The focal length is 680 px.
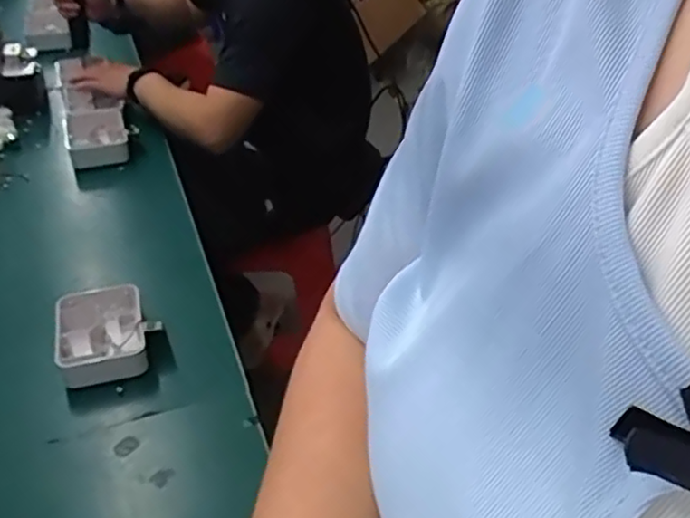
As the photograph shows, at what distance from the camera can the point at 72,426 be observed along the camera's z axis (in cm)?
74.6

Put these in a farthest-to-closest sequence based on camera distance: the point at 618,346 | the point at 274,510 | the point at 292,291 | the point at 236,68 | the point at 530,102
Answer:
the point at 292,291
the point at 236,68
the point at 274,510
the point at 530,102
the point at 618,346

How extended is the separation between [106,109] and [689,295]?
115.9 cm

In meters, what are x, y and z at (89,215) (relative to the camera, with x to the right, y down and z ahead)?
(-0.404, -0.069, 1.066)

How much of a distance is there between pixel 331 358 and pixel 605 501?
0.220m

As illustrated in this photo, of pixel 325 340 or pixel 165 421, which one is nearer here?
pixel 325 340

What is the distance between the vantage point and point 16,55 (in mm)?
1211

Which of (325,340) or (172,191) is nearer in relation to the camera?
(325,340)

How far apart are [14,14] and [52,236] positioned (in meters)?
0.641

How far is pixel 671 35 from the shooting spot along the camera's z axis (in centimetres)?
20.2

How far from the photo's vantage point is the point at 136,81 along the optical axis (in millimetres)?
1187

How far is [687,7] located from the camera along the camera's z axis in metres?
0.200

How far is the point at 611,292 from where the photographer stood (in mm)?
198

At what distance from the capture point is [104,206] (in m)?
1.077

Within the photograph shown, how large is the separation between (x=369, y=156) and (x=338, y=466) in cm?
107.5

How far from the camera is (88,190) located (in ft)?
3.588

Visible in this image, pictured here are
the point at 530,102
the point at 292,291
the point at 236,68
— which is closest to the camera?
the point at 530,102

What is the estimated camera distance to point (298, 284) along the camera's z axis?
1.504 m

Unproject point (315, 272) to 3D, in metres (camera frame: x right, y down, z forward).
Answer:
(-0.067, 0.030, 1.529)

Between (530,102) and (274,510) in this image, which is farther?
(274,510)

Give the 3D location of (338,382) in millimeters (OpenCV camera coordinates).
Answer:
(-4, 69, 376)

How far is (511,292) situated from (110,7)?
131.4cm

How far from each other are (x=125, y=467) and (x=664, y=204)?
2.092ft
